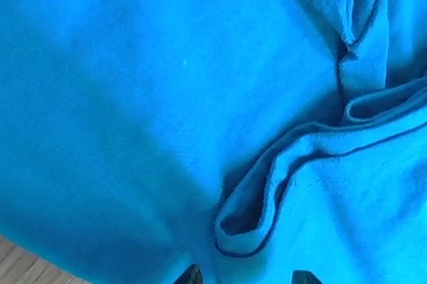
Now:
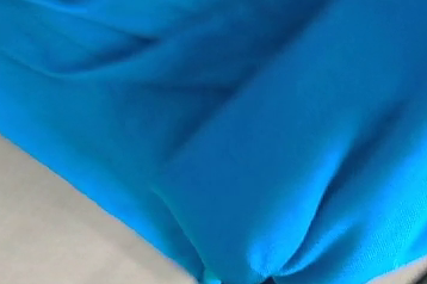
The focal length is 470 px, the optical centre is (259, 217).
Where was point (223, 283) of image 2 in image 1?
on the gripper
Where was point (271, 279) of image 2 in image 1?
on the gripper
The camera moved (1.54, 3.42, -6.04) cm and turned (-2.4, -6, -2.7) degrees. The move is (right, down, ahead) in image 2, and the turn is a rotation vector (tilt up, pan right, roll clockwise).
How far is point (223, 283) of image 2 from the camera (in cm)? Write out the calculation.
Match in image 1: it moves with the camera, so can't triangulate
Estimated depth: about 12.8 cm
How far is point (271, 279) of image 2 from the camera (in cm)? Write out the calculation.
Match in image 1: it moves with the camera, so can't triangulate
Estimated depth: about 13.2 cm
